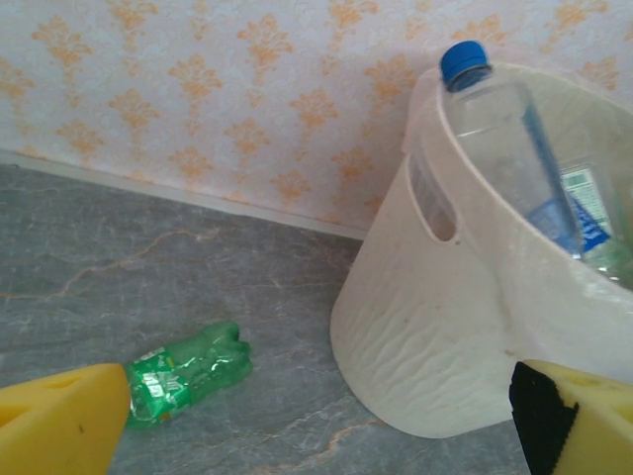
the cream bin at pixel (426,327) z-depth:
28.8 cm
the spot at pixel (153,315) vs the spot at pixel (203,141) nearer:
The spot at pixel (153,315)
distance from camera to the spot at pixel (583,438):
6.9 cm
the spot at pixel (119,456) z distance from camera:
33.5 cm
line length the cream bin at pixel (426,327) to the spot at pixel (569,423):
22.1 cm
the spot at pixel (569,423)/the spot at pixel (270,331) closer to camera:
The spot at pixel (569,423)
